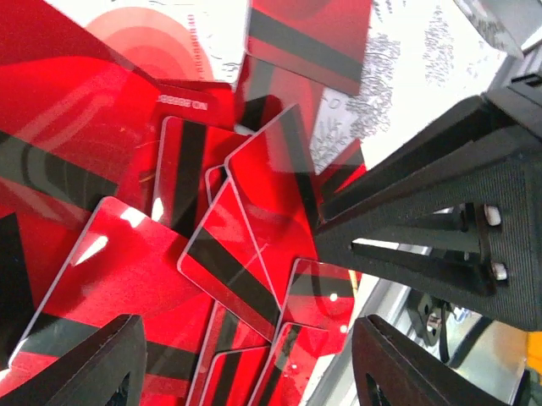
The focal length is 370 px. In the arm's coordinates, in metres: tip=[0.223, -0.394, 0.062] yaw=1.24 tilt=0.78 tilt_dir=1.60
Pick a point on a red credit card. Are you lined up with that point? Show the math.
Red credit card: at (293, 38)
Where the gripper would land if lowered straight down: (165, 285)
Gap right in the image ~ 0.075 m
Gap up in the image ~ 0.092 m
Image right, in the arm's axes = (cos(yaw), sin(yaw)) = (cos(1.24), sin(1.24)) = (0.325, 0.946)
Image up, in the arm's axes = (-sin(yaw), cos(yaw)) = (-0.946, 0.325)
Move = gap right * image right + gap up * image up = 0.075 * (0.325, 0.946) + 0.092 * (-0.946, 0.325) = (-0.063, 0.101) m
Target = tip + move = (0.223, -0.394) + (-0.063, 0.101) = (0.160, -0.293) m
Distance to move = sqrt((-0.063)**2 + 0.101**2) = 0.119 m
Lined up (within 0.02 m)? 0.119 >= 0.02, so no
